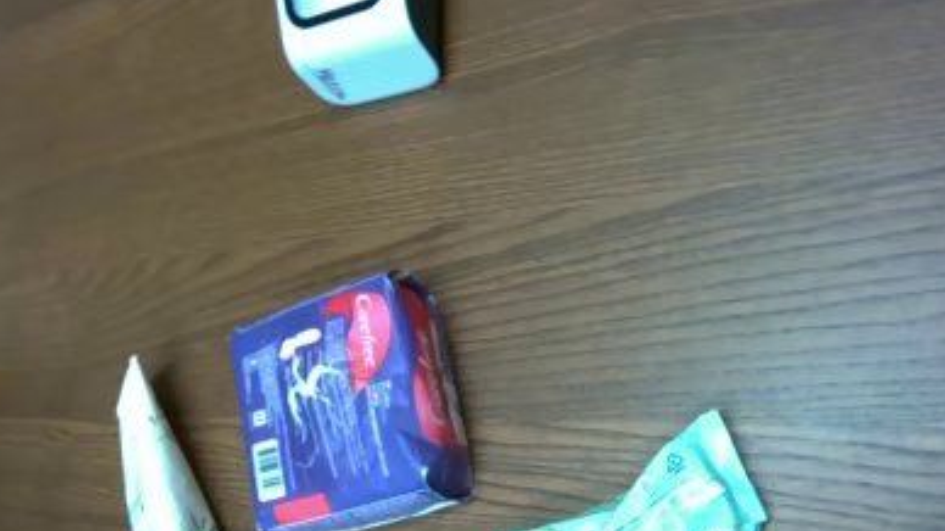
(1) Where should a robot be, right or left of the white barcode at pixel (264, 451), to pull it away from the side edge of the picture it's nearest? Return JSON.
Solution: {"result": "right"}
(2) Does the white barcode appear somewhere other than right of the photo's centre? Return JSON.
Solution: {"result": "yes"}
